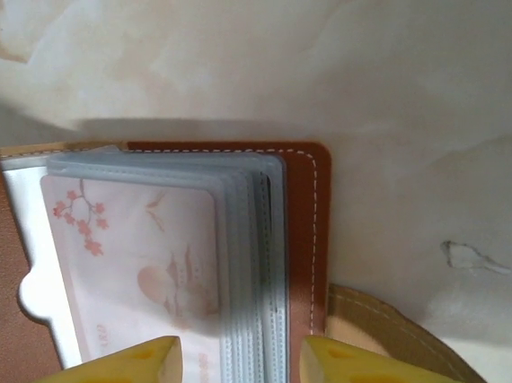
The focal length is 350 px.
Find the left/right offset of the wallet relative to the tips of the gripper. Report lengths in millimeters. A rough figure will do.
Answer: 85 to the left
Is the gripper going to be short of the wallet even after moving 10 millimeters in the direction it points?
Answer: yes
